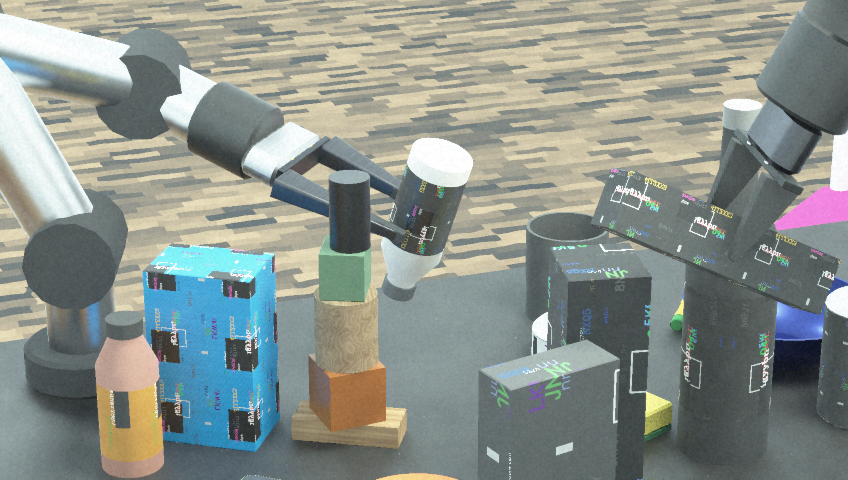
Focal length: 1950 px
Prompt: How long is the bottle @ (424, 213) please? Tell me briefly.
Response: The estimated length of the bottle @ (424, 213) is 0.15 m.

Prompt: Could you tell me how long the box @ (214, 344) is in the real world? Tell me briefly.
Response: From one end to the other, the box @ (214, 344) is roughly 0.17 m.

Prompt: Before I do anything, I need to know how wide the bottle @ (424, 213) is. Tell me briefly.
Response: The breadth of the bottle @ (424, 213) is about 0.06 m.

